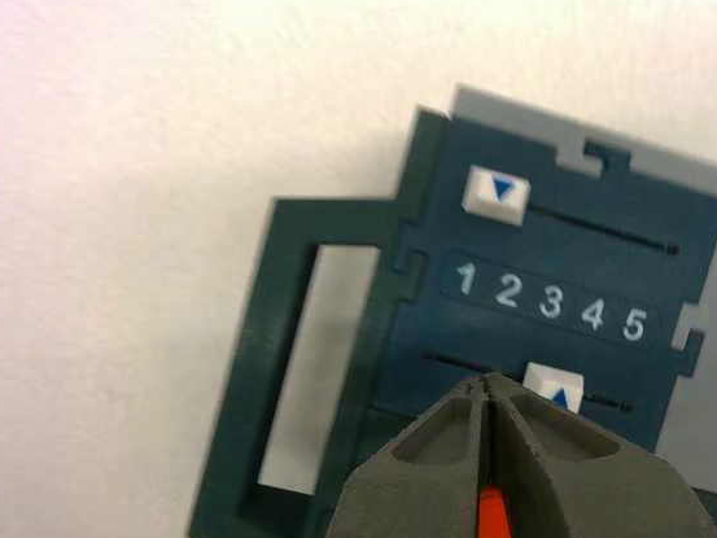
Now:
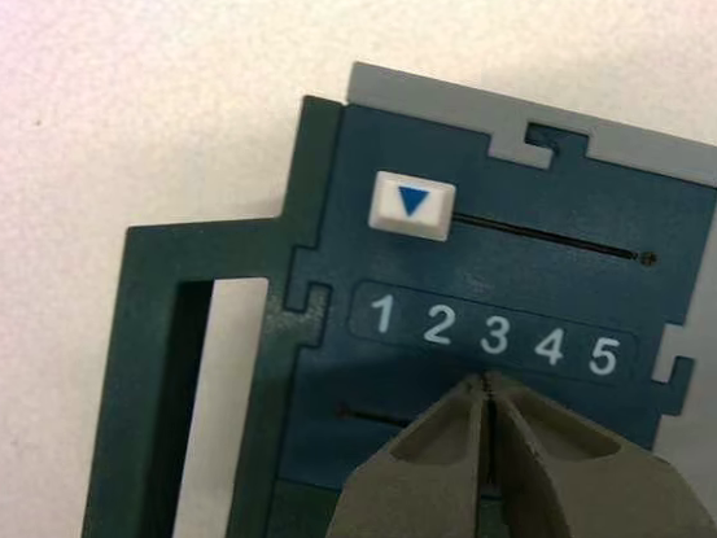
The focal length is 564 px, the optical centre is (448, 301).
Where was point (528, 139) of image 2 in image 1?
[585, 153]
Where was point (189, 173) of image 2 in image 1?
[283, 170]
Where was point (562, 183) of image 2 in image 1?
[609, 188]
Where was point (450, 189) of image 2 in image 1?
[526, 184]
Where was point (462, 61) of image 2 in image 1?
[516, 95]
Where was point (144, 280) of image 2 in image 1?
[283, 239]
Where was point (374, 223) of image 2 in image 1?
[467, 205]
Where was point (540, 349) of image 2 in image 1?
[585, 315]
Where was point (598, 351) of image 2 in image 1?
[630, 320]
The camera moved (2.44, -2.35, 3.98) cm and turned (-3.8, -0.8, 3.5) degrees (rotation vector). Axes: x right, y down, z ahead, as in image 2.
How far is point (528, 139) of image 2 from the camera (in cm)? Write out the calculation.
Same point in image 1: (585, 153)
Lens distortion: small
Corrected for the turn = (585, 153) rotated by (3.8, 0.8, -3.5) degrees = (586, 103)
Disparity in x = 586 − 528 = 58 px
Pixels from centre = 586 − 448 = 138 px
Depth = (focal length × move right − pixels from centre × move ahead) / disparity = (564 × 2.44 − 138 × 3.98) / 58 = (1376.16 − 549.24) / 58 = 826.92 / 58 = 14.3 cm
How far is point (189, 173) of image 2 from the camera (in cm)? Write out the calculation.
Same point in image 1: (283, 170)
Lens distortion: small
Corrected for the turn = (283, 170) rotated by (3.8, 0.8, -3.5) degrees = (280, 141)
Disparity in x = 280 − 189 = 91 px
Pixels from centre = 280 − 448 = -168 px
Depth = (focal length × move right − pixels from centre × move ahead) / disparity = (564 × 2.44 − (-168) × 3.98) / 91 = (1376.16 − (-668.64)) / 91 = 2044.8 / 91 = 22.5 cm
